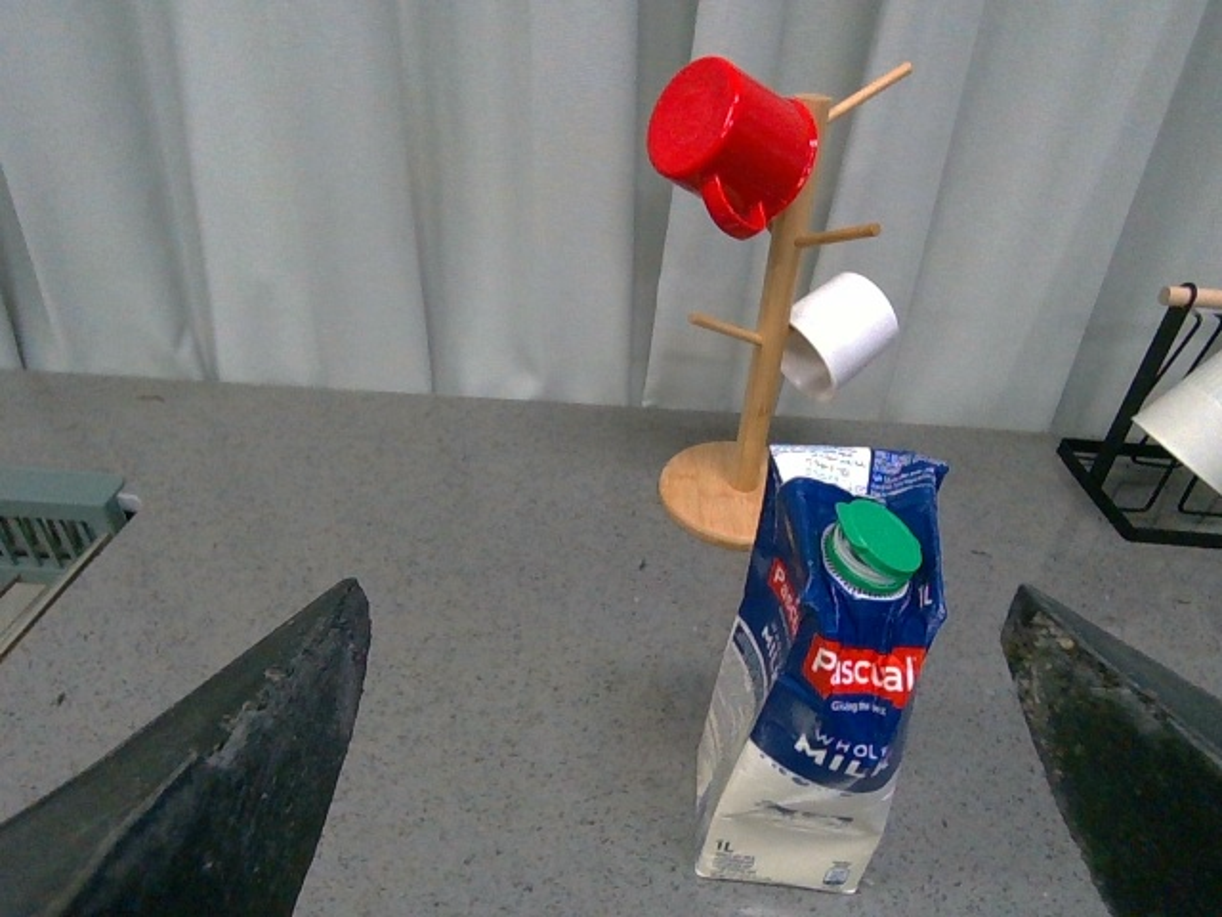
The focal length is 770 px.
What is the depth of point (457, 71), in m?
0.561
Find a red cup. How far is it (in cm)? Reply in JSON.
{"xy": [730, 119], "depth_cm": 38.1}
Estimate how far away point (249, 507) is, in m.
0.555
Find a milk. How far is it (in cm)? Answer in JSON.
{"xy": [825, 734], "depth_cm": 25.4}
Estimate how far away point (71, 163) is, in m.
0.603
